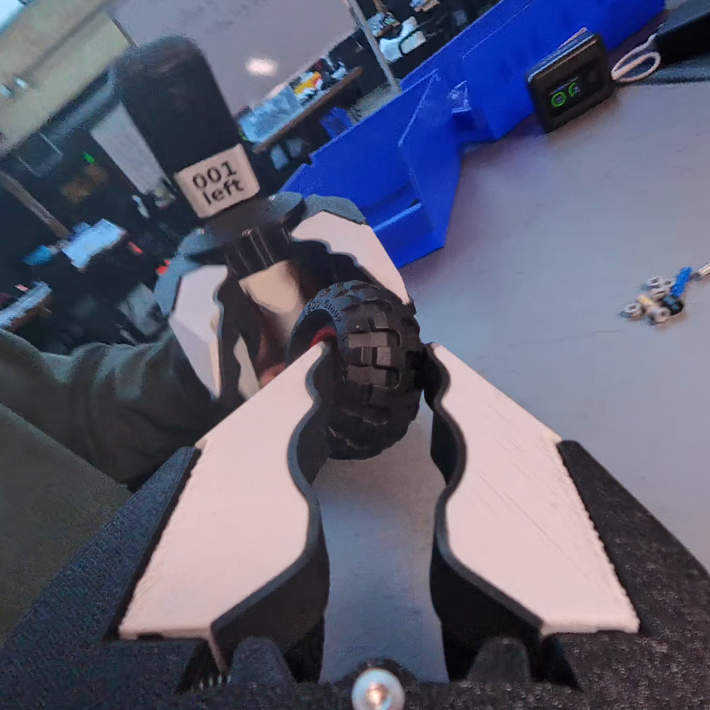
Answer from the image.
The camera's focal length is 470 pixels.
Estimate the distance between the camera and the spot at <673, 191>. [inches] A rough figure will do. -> Looks like 12 inches.
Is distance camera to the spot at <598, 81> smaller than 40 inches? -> Yep.
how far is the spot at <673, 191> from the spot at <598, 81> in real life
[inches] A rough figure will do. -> Close to 10 inches.
